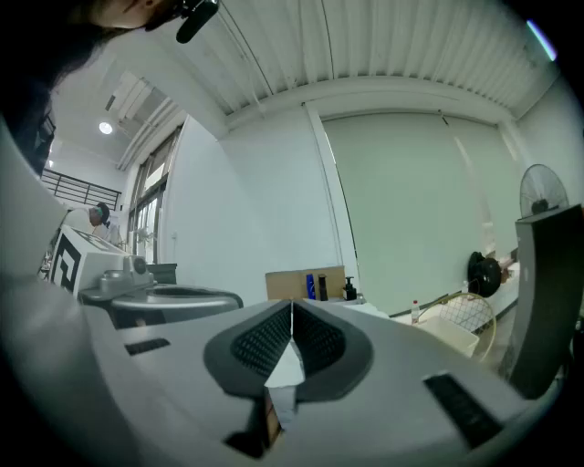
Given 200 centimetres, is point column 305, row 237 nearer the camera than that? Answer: Yep.
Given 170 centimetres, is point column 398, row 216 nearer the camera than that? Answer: Yep.
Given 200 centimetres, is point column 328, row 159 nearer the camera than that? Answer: Yep.
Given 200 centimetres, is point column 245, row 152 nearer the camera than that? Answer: Yep.
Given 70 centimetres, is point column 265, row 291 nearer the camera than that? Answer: Nope.
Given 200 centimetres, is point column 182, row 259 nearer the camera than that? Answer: Yep.
